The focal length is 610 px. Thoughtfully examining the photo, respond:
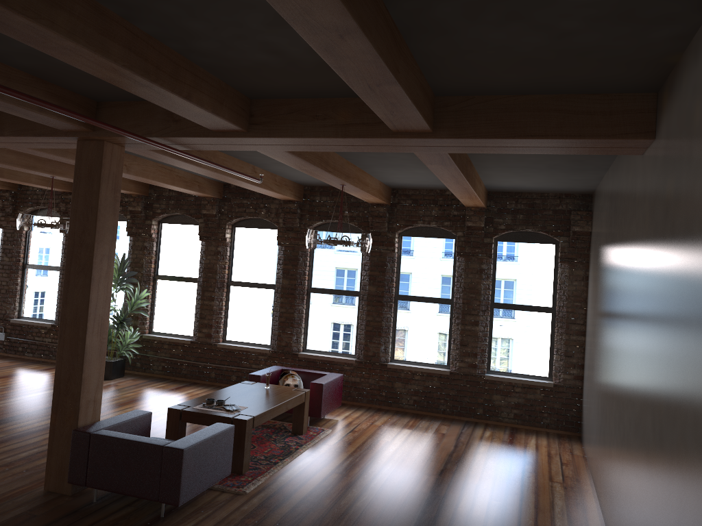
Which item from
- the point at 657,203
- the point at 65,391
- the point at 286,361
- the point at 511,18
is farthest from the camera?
the point at 286,361

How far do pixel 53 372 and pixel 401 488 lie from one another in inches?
276

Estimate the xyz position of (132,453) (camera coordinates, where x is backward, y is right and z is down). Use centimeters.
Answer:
(-490, -176, 176)

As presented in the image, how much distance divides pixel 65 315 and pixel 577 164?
5289mm

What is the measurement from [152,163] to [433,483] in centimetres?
551

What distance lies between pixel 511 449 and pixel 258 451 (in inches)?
124

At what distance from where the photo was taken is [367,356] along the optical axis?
9.42 metres

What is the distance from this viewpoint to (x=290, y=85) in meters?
4.37

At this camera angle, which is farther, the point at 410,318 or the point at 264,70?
the point at 410,318

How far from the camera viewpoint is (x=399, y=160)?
23.1 ft

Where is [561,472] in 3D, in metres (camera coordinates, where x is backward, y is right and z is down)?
(-6.79, 2.36, 2.66)

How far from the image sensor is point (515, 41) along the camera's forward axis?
10.7 ft

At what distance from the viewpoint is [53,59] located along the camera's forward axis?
414 cm

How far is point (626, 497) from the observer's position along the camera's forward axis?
4.33 metres

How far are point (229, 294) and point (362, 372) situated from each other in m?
2.70

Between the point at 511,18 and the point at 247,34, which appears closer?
the point at 511,18

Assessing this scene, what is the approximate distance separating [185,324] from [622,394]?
7.69 metres

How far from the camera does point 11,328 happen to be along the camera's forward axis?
451 inches

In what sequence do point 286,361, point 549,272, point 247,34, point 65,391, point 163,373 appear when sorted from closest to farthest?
point 247,34 < point 65,391 < point 549,272 < point 286,361 < point 163,373

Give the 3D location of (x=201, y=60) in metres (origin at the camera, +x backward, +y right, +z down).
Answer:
(-3.95, -0.97, -1.13)

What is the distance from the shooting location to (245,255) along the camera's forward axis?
34.0 feet

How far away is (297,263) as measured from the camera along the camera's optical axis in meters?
9.87

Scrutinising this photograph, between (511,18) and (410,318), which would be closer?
(511,18)
